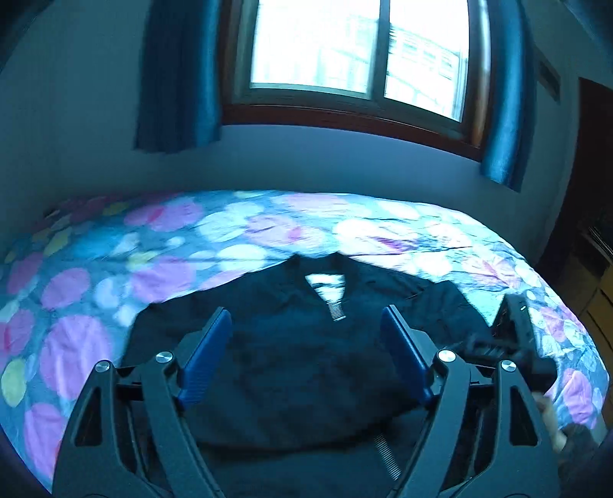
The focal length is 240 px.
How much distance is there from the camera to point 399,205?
70.2 cm

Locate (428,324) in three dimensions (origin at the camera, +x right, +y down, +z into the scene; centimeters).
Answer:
(19.8, 12.1, 33.2)

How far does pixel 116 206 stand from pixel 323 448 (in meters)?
0.81

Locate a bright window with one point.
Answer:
[356, 54]

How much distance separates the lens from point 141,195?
63.5cm

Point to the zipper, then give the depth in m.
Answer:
(337, 310), 0.356 m

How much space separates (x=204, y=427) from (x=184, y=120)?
0.70 meters

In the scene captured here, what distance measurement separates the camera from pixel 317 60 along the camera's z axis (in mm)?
712

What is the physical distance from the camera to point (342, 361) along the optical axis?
0.28 metres

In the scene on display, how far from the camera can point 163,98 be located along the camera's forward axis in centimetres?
47.7

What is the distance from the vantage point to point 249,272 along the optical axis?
15.75 inches

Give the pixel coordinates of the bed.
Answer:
(96, 307)

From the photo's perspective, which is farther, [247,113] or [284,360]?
[247,113]

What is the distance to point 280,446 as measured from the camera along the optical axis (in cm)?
17.9

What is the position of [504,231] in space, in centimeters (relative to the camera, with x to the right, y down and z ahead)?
(131.0, -12.2, 116.1)

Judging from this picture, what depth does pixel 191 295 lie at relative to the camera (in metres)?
0.34

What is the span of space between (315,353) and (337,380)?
48 millimetres

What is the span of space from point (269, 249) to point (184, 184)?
52.6 cm

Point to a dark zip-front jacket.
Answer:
(307, 364)

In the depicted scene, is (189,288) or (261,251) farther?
(261,251)

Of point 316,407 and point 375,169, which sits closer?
point 316,407
